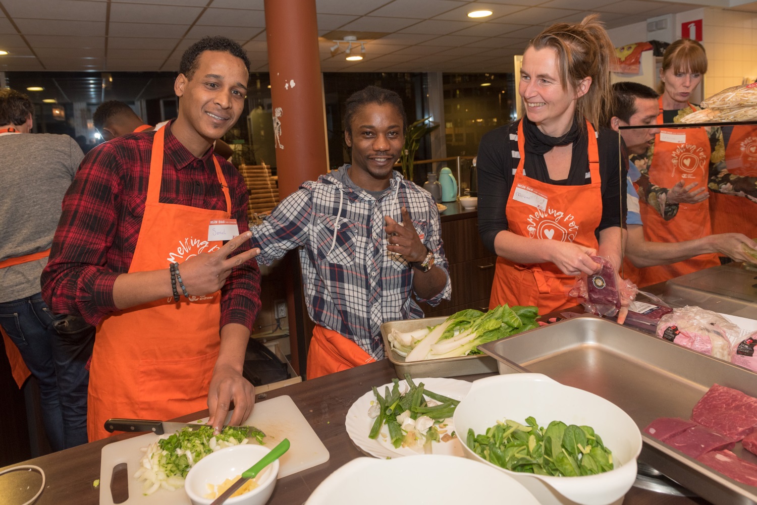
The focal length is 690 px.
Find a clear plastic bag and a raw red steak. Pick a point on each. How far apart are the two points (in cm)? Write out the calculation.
Clear plastic bag: pixel (701, 332), depth ~ 146.4 cm
Raw red steak: pixel (699, 441), depth ~ 113.6 cm
Offset across the image ~ 21.1 cm
Depth offset = 146.4 - 113.6 = 32.8 cm
Straight-line distance = sqrt(offset across the image**2 + depth offset**2) = sqrt(21.1**2 + 32.8**2) = 39.0 cm
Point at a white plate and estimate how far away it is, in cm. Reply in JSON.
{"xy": [382, 441], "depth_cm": 131.4}
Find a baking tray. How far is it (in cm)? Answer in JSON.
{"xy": [432, 364], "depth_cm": 150.8}
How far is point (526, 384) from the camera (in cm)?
117.3
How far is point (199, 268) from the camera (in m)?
1.57
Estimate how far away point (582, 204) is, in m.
2.08
